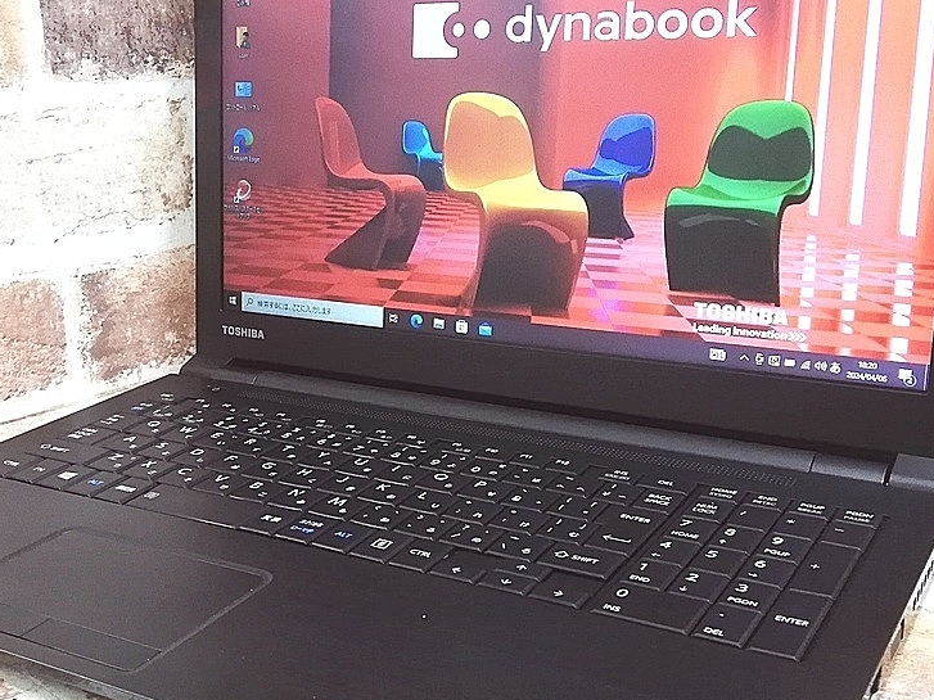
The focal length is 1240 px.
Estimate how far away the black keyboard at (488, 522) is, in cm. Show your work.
Edges: (68, 431), (844, 587)
Real size ≈ 30.7 cm
Size in pixels = sqrt((844 - 68)^2 + (587 - 431)^2) = 792 px
Depth = focal length * real size / size in pixels = 1240 * 30.7 / 792 = 48.1 cm
